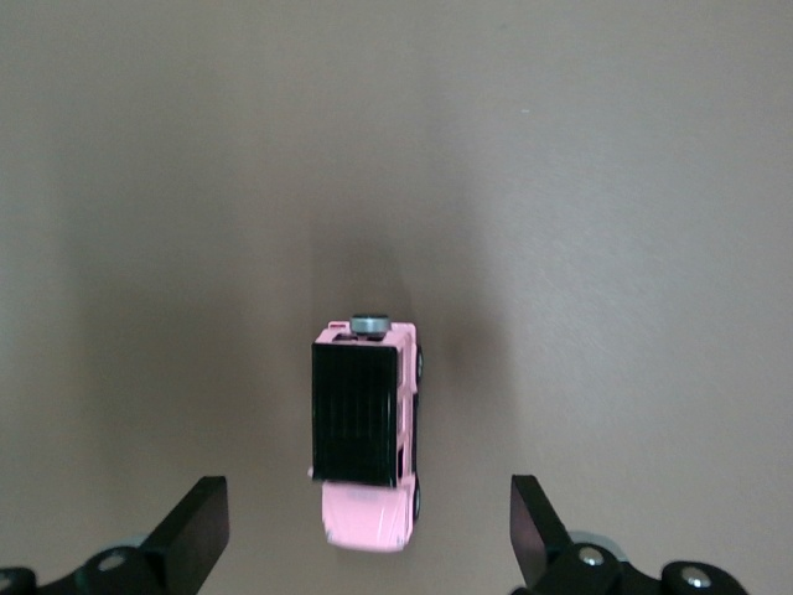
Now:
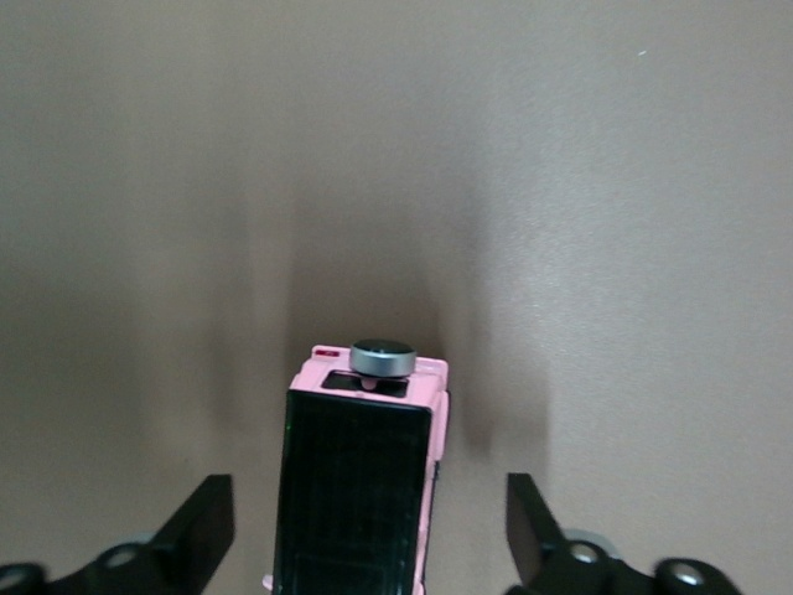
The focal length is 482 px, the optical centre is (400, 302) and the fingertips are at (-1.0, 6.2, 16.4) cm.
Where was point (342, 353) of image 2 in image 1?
[346, 325]
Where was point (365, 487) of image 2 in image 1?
[362, 397]
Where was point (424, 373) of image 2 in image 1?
[397, 330]
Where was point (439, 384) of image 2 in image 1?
[406, 336]
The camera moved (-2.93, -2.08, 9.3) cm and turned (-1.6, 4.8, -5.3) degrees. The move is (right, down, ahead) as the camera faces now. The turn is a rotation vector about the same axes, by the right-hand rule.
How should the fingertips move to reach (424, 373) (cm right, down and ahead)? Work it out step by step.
Same point in image 1: (397, 330)
Lens distortion: small
With the camera's turn undone = (397, 330) rotated by (1.6, -4.8, 5.3) degrees = (355, 314)
Parallax in x = 355 - 424 = -69 px
Pixels from centre = 355 - 400 = -45 px
Depth = (focal length * move right - pixels from centre * move ahead) / parallax = (482 * (-2.93) - (-45) * 9.3) / (-69) = (-1412.26 - (-418.5)) / (-69) = -993.76 / (-69) = 14.4 cm
Right of the camera = (x - centre x) * depth / focal length = (424 - 400) * 14.4 / 482 = 0.7 cm
Down from the camera = (y - centre y) * depth / focal length = (373 - 302) * 14.4 / 482 = 2.1 cm
Offset = (right, down, depth) - fingertips = (0.7, 2.1, 14.4) - (-1.0, 6.2, 16.4) = (1.7, -4.1, -2.0) cm
Is that point where the fingertips would close? no
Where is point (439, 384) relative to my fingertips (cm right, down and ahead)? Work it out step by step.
Same point in image 1: (406, 336)
Lens distortion: small
With the camera's turn undone = (406, 336) rotated by (1.6, -4.8, 5.3) degrees = (363, 321)
Parallax in x = 363 - 439 = -76 px
Pixels from centre = 363 - 400 = -37 px
Depth = (focal length * move right - pixels from centre * move ahead) / parallax = (482 * (-2.93) - (-37) * 9.3) / (-76) = (-1412.26 - (-344.1)) / (-76) = -1068.16 / (-76) = 14.1 cm
Right of the camera = (x - centre x) * depth / focal length = (439 - 400) * 14.1 / 482 = 1.1 cm
Down from the camera = (y - centre y) * depth / focal length = (384 - 302) * 14.1 / 482 = 2.4 cm
Offset = (right, down, depth) - fingertips = (1.1, 2.4, 14.1) - (-1.0, 6.2, 16.4) = (2.1, -3.8, -2.3) cm
Is that point where the fingertips would close? no
